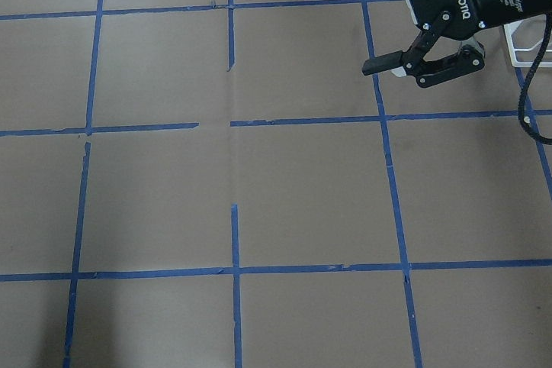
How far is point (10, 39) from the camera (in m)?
0.984
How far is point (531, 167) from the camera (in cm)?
83.0
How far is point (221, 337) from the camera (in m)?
0.745
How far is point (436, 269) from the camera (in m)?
0.769
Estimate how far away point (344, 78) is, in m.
0.906
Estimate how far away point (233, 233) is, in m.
0.805
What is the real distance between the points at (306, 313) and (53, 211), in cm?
41.4
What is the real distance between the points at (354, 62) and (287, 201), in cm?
27.9
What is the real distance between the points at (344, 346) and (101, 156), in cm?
46.6
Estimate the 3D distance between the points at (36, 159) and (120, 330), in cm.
30.9
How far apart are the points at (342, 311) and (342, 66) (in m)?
0.404
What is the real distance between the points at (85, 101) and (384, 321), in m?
0.586
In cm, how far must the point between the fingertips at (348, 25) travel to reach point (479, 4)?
12.3
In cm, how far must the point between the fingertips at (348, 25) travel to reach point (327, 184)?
37.6
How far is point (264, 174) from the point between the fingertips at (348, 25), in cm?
37.8
